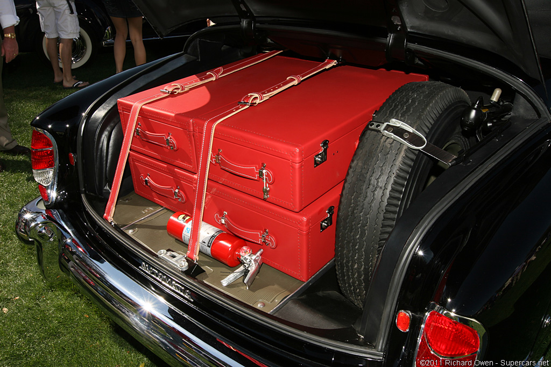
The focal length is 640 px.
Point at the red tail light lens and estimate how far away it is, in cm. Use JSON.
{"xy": [43, 163], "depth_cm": 214.1}
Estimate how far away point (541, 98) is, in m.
1.810
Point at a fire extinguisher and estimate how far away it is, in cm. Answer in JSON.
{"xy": [208, 238], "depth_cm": 199.3}
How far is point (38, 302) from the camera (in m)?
2.440
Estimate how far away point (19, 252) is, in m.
2.714
